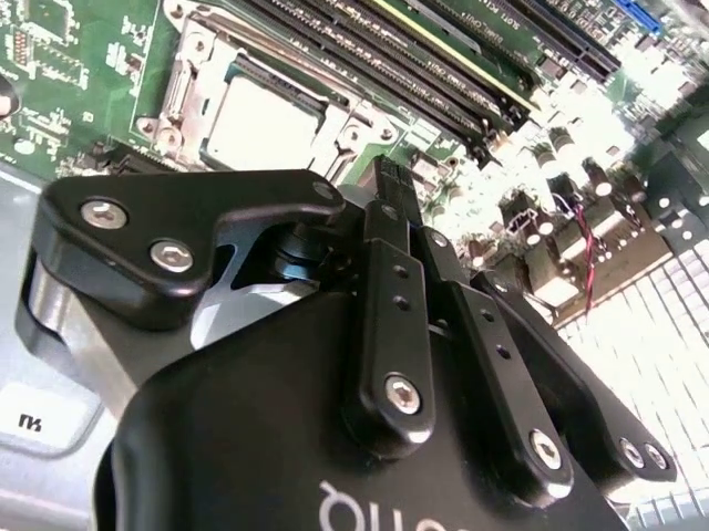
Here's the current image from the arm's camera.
Q: camera to pixel x=453, y=129 distance pls
Report lengths in cm. Just the number.
A: 18.3
Q: What distance is pixel x=674, y=367 from the camera at? Report lengths in cm. Just the number.
A: 29.7
Q: Report the depth value at pixel x=144, y=467. Report lengths in cm. Just the number.
A: 5.3
Q: How much larger is the depth of pixel x=494, y=204 than that of pixel x=335, y=83? Report lengths in cm. Just the number.
A: 3.4
Q: Depth of pixel x=315, y=300 from the viewer? Report lengths in cm. Just the number.
A: 9.0
Q: camera to pixel x=708, y=415 distance pls
Report lengths in cm. Just the number.
A: 31.5
Q: I'd like to know the distance between pixel x=144, y=467 and pixel x=315, y=300. Report lengths in cm. Just the number.
A: 4.5
